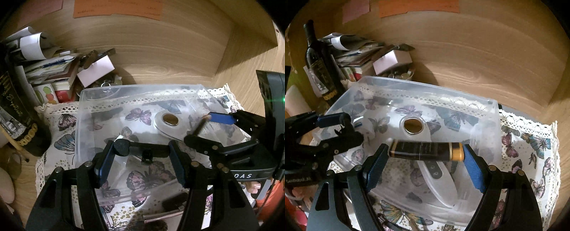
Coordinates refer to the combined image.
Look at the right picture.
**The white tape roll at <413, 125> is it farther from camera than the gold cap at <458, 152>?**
yes

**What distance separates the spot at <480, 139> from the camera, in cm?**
about 17.9 centimeters

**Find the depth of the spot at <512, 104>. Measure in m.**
about 0.238 meters

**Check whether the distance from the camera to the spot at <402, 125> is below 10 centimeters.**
no

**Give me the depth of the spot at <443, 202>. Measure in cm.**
about 10.8 centimeters

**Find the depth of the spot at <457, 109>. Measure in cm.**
about 22.1 centimeters

